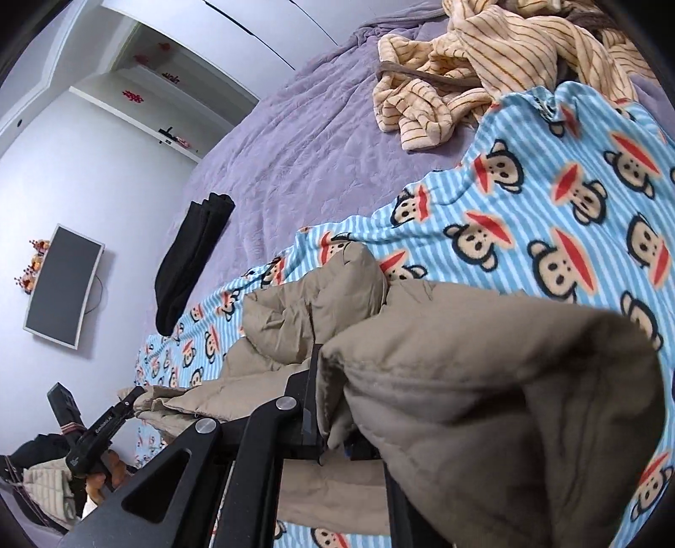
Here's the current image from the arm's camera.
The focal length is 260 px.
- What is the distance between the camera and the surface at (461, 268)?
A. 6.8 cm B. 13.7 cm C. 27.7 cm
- C
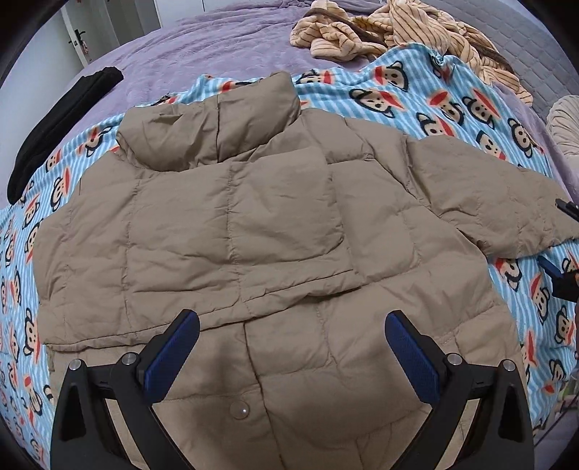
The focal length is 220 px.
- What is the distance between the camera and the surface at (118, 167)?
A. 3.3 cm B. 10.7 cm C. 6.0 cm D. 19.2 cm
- D
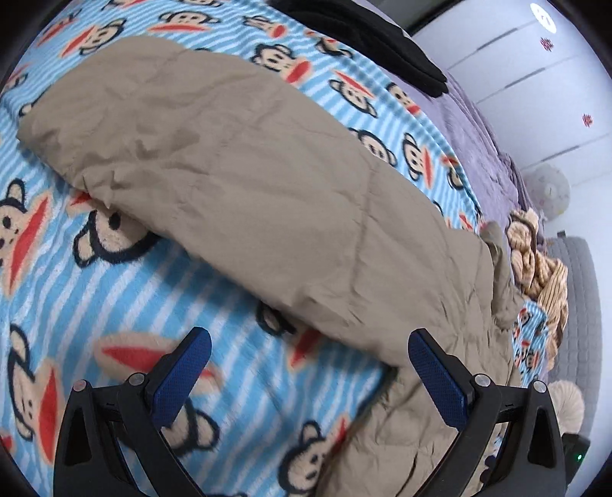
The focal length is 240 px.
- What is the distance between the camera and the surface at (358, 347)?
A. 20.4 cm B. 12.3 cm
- B
